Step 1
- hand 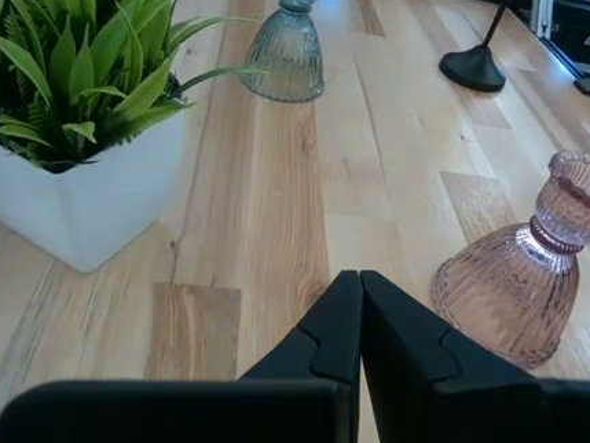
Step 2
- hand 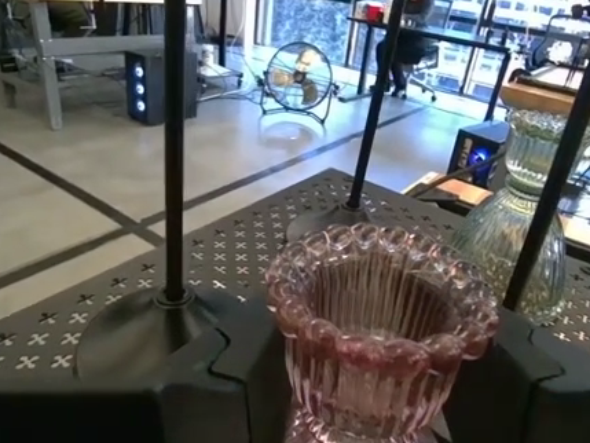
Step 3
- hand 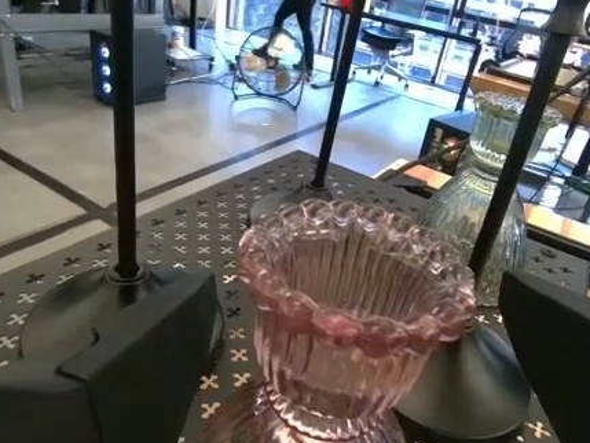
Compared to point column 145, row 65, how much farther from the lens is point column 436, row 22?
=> roughly 0.71 m
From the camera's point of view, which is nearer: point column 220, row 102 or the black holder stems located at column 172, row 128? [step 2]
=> the black holder stems located at column 172, row 128
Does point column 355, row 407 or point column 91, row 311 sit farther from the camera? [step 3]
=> point column 91, row 311
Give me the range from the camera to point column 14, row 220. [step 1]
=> roughly 0.20 m
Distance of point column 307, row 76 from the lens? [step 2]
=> roughly 3.66 m
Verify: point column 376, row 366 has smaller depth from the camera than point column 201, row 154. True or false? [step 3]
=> true
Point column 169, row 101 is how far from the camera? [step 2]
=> roughly 0.13 m
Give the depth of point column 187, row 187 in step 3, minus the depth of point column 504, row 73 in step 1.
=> 1.85 m
